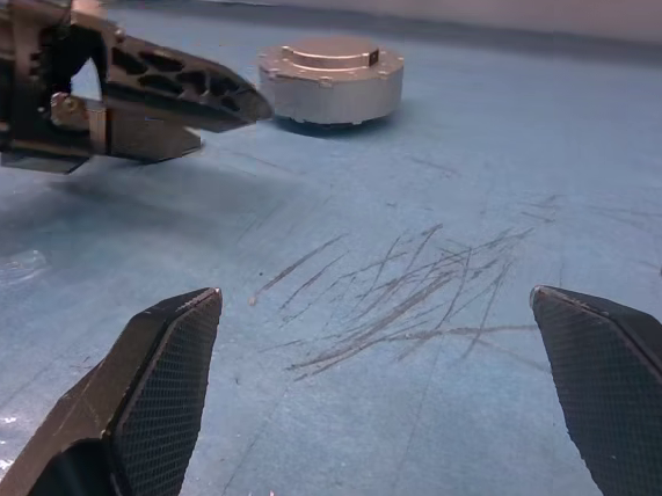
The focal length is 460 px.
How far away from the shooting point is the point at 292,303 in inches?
7.05

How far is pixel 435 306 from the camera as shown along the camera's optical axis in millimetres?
179

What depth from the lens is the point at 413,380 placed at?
0.496 ft

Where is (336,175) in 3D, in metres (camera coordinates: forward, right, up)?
(0.264, 0.003, 0.041)

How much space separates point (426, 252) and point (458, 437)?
91 millimetres

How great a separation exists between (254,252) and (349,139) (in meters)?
0.13

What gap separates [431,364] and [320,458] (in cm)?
5.1

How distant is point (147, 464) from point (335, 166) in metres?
0.22

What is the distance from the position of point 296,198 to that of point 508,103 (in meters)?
0.23

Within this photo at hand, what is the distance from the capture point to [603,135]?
1.058 ft

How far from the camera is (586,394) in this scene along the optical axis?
8.3 centimetres

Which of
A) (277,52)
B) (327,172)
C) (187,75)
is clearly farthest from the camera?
(277,52)

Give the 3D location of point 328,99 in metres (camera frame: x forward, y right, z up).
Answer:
(0.293, -0.002, 0.095)

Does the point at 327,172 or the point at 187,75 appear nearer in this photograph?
the point at 187,75

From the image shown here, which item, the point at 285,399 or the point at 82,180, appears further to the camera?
the point at 82,180

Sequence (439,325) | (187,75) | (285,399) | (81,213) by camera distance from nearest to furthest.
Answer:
(285,399)
(439,325)
(187,75)
(81,213)

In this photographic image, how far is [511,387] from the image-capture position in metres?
0.15

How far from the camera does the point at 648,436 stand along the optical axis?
0.07 metres

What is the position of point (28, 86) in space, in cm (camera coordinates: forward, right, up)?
(17.4, -11.7, 6.3)

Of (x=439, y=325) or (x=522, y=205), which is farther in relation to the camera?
(x=522, y=205)

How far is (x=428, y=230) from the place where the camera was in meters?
0.22

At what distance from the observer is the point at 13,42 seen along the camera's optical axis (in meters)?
0.17

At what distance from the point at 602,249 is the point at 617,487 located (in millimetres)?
161
